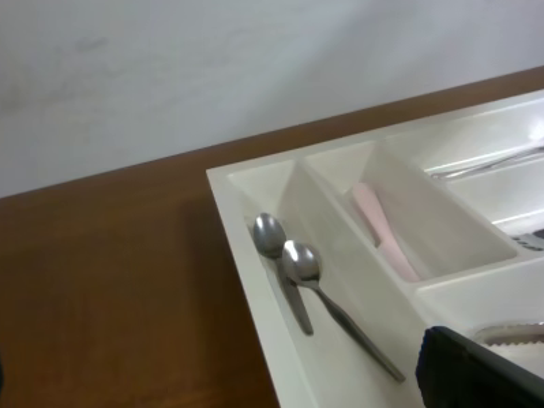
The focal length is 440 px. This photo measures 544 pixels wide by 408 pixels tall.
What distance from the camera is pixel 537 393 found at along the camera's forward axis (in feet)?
0.230

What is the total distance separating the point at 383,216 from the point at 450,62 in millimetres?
363

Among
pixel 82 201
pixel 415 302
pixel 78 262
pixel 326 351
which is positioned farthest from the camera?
pixel 82 201

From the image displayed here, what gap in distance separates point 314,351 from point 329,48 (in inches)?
17.15

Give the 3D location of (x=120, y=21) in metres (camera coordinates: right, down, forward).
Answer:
(-0.184, -0.223, 0.515)

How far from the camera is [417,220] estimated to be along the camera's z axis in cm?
39.6

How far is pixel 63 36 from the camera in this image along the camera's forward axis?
504mm

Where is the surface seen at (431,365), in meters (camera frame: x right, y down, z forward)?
(0.032, 0.033, 0.096)

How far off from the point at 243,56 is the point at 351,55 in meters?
0.151

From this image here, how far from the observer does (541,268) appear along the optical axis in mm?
297

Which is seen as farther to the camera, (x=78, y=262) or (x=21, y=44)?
(x=21, y=44)

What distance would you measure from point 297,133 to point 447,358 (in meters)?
0.547

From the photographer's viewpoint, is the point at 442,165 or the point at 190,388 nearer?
the point at 190,388

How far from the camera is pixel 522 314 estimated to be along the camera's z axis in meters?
0.307

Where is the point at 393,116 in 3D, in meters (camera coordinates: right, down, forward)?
(0.163, -0.119, 0.628)

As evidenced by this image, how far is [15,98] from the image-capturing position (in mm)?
519

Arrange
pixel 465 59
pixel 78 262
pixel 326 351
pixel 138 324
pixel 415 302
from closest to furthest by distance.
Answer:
pixel 415 302 → pixel 326 351 → pixel 138 324 → pixel 78 262 → pixel 465 59

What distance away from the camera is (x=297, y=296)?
1.151 ft

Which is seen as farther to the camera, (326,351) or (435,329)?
(326,351)

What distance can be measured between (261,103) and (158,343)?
1.273 ft

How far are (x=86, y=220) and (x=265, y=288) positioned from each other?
0.938 ft

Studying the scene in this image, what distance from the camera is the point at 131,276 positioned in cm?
39.4

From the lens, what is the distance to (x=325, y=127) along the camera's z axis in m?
0.627
